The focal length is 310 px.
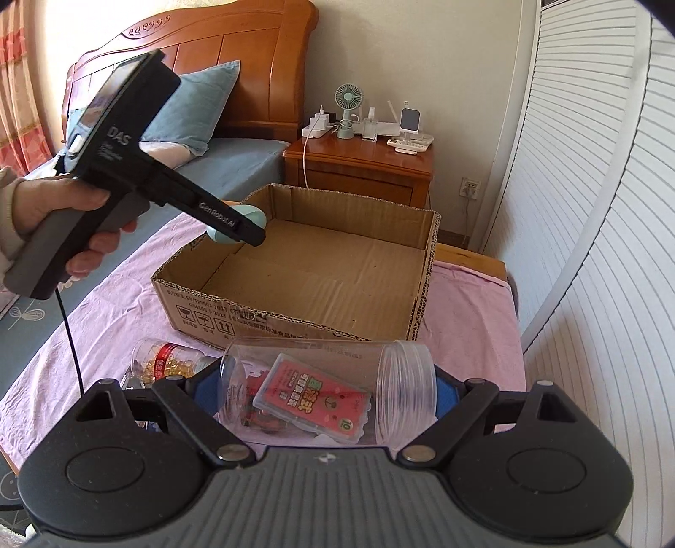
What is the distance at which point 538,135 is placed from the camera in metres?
0.75

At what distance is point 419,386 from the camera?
107 millimetres

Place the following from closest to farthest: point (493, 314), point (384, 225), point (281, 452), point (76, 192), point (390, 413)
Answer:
point (281, 452)
point (390, 413)
point (76, 192)
point (493, 314)
point (384, 225)

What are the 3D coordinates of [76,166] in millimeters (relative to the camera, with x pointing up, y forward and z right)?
(66, 118, -133)

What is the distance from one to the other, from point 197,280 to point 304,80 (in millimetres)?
1139

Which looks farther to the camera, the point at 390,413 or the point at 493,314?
the point at 493,314

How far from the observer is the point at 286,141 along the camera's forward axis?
3.555 feet

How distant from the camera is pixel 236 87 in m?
1.01

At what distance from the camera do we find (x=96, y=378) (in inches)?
10.72

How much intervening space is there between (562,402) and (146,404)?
4.79 inches

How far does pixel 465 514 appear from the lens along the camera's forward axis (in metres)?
0.04

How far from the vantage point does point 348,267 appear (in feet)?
1.30

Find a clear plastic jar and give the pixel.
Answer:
[404, 379]

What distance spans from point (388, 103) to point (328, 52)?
32.8 centimetres

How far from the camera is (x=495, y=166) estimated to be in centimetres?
109.8

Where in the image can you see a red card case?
(317,400)

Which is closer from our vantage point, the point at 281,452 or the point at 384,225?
the point at 281,452

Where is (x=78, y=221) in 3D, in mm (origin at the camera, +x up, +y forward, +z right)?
(41, 145, -152)

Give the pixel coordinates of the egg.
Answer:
[255, 215]

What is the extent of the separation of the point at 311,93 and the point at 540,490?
1379 mm

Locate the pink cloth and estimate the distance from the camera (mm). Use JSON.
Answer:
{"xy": [472, 320], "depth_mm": 349}

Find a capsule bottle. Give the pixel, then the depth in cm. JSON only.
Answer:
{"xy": [168, 362], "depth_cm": 24.8}
